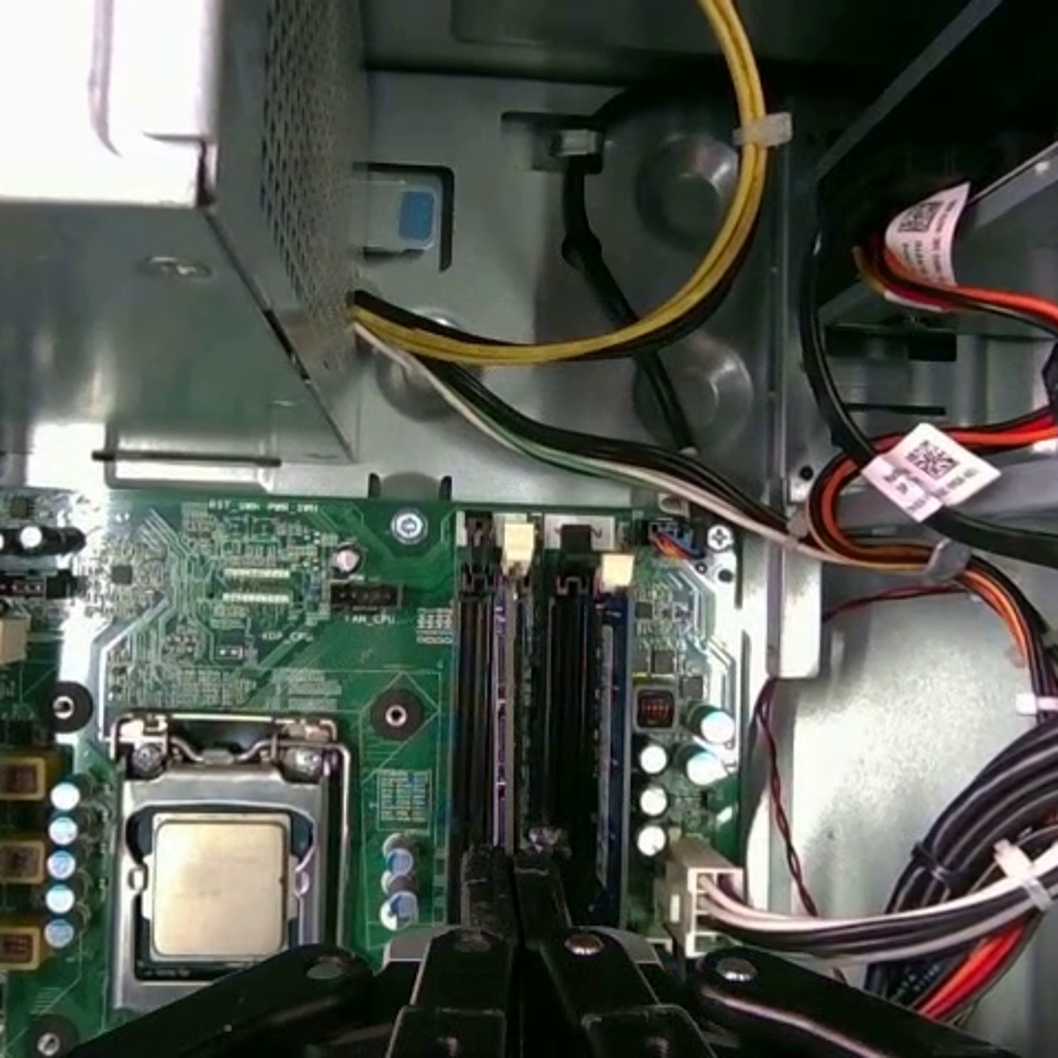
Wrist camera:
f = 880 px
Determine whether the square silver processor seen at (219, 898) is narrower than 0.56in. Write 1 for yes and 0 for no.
0
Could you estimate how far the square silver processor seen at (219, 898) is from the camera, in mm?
192mm
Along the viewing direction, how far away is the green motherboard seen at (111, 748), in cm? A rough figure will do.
19cm
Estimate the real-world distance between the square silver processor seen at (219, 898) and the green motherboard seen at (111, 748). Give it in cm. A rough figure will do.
4cm
